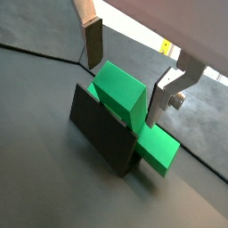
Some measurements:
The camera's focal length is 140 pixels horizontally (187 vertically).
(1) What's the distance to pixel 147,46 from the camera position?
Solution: 51.6 cm from the camera.
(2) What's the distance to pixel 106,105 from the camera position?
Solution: 20.4 cm from the camera.
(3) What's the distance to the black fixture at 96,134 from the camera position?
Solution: 20.3 cm from the camera.
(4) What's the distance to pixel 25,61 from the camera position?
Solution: 35.2 cm from the camera.
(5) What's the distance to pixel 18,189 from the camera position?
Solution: 12.0 cm from the camera.
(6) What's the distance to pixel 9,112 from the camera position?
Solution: 18.8 cm from the camera.
